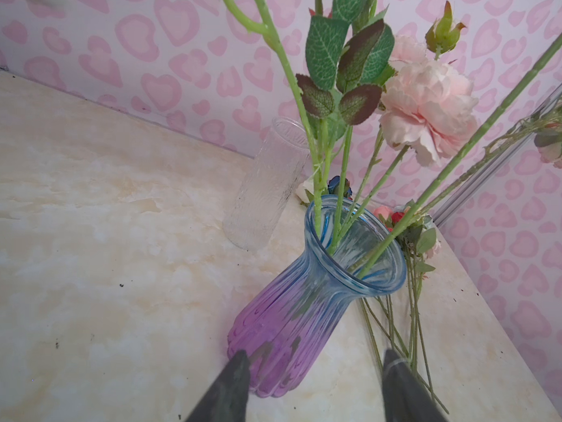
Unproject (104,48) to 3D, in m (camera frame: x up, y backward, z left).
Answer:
(0.276, -0.536, 0.314)

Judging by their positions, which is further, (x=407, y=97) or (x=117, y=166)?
(x=117, y=166)

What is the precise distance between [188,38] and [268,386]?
0.556 m

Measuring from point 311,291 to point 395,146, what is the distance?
0.132m

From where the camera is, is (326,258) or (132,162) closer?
(326,258)

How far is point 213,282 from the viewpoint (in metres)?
0.403

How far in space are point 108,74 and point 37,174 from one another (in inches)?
9.86

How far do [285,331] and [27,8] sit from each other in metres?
0.628

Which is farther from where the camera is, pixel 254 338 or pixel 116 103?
pixel 116 103

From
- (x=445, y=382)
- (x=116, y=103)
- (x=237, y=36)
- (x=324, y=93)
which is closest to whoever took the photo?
(x=324, y=93)

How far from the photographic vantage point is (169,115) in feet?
2.039

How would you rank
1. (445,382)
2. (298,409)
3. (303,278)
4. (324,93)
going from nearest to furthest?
(324,93) < (303,278) < (298,409) < (445,382)

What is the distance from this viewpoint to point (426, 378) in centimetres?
43.4

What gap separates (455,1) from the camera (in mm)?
523

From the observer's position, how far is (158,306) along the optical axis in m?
0.352

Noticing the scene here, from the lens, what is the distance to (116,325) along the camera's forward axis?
12.65 inches

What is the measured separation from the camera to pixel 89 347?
299 mm

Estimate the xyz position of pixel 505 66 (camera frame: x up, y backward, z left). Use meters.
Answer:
(0.334, -0.608, -0.556)

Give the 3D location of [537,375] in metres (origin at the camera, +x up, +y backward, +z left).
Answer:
(-0.380, -0.601, -0.633)

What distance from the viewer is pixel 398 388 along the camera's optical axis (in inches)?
2.83

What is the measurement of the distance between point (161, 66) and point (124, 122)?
12.3 cm

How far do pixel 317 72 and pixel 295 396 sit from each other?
13.58 inches

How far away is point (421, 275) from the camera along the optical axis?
2.012 feet
